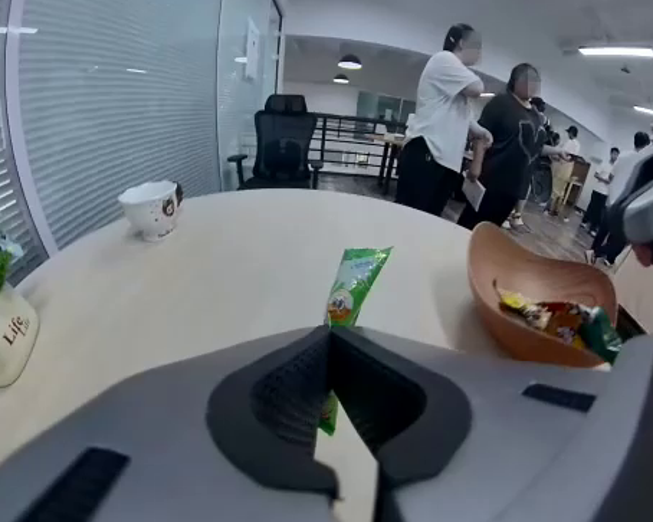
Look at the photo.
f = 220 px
The real-world distance between point (344,202) and point (225,335) is approximately 43 centimetres.
Taking depth into account, point (393,61) and point (308,325) are 423 centimetres apart.
Looking through the camera, point (225,335) is about 22 centimetres away.
The camera is separated from point (308,325) by 24 centimetres.
In this image, the depth of point (289,30) is roughly 188 centimetres.
Between point (393,61) and point (344,202), the one closer to the camera is point (344,202).
Along the camera's viewing axis, point (154,112) is 55 centimetres out.
Measured from the camera, point (174,55) is 51 centimetres away.
